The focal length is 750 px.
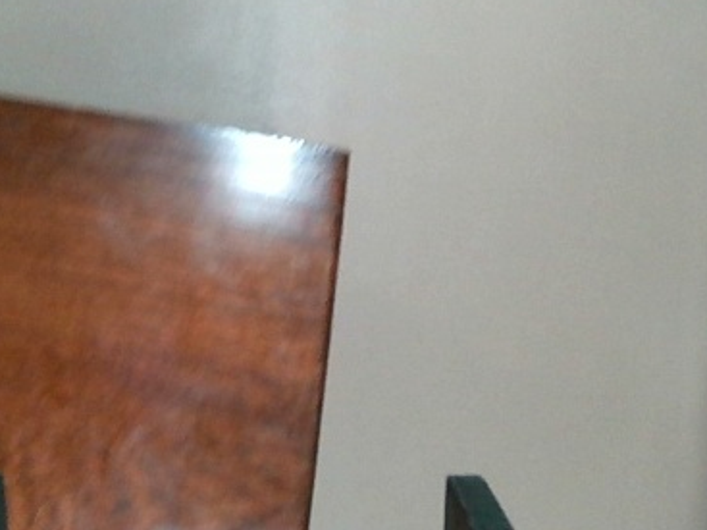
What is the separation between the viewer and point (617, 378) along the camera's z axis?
56.5cm

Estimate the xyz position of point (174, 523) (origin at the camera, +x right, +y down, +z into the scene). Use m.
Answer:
(-0.067, 0.096, 0.276)

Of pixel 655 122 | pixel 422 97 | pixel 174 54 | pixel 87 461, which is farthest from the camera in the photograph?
pixel 655 122

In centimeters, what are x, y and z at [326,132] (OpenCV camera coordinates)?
(-2.0, -9.5, 53.3)

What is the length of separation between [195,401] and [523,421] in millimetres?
320

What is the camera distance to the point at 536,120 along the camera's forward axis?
1.887 ft

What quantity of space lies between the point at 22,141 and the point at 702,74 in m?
0.538

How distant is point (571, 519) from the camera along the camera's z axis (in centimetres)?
54.2

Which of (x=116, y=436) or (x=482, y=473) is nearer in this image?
(x=116, y=436)

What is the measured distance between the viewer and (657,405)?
57.0 cm

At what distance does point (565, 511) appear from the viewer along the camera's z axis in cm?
54.2

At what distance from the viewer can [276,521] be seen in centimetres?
28.6

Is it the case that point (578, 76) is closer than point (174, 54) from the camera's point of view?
No

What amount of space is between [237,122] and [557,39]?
0.260 m

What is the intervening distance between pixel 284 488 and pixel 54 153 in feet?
0.516

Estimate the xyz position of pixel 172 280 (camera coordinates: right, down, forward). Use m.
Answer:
(-0.071, 0.006, 0.286)

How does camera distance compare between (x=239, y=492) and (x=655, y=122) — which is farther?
(x=655, y=122)

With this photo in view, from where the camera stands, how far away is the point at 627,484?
0.556 metres

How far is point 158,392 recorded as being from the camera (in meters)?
0.280

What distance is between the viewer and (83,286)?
27.7 centimetres

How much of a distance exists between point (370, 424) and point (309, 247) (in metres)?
0.244

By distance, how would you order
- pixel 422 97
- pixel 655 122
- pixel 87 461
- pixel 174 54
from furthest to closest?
1. pixel 655 122
2. pixel 422 97
3. pixel 174 54
4. pixel 87 461

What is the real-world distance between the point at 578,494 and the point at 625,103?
0.294 metres
